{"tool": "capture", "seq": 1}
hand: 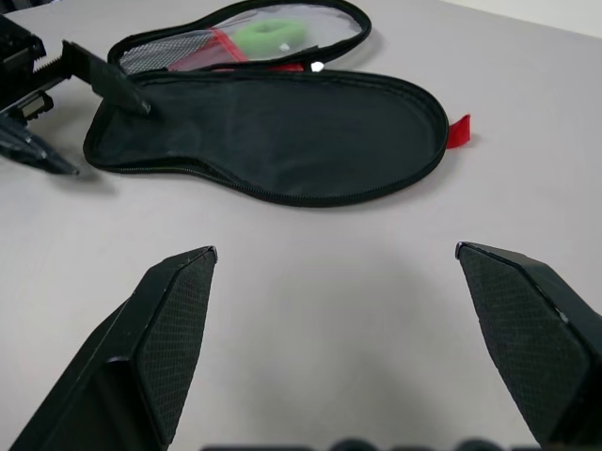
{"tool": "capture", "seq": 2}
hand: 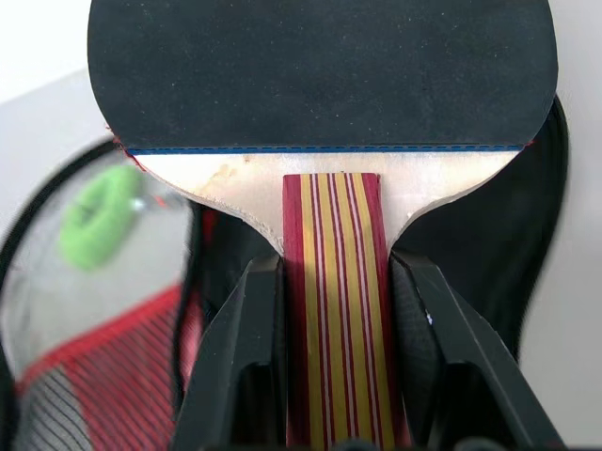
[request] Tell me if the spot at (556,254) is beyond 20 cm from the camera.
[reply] no
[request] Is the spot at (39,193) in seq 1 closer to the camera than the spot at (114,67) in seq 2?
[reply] no
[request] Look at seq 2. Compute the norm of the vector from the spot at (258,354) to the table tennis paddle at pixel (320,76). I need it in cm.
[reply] 8.4 cm
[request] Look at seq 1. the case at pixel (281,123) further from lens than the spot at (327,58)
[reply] no
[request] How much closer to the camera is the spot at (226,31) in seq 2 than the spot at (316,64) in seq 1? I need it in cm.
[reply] 25.0 cm
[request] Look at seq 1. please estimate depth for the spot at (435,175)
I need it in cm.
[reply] 25.4 cm
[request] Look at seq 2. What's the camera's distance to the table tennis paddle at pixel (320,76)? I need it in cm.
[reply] 11.1 cm
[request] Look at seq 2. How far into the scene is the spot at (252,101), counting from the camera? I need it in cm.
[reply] 11.0 cm
